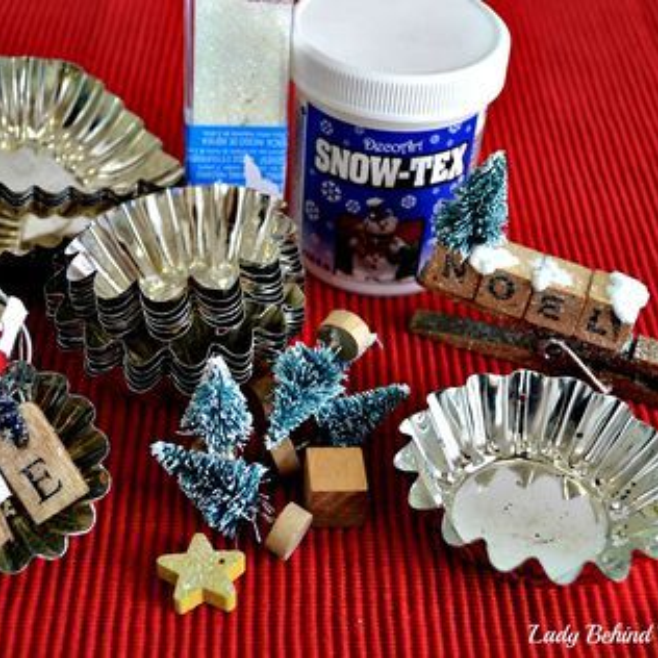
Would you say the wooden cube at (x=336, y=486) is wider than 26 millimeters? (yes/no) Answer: no
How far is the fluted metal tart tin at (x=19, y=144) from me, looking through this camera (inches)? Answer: 18.1 inches
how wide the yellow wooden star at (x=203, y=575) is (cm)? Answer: 1.9 centimeters
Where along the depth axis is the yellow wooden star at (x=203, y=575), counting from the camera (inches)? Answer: 14.1 inches
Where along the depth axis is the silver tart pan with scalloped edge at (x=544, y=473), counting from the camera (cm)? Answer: 38.6 centimeters
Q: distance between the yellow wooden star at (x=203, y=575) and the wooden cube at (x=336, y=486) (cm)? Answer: 3.7 centimeters
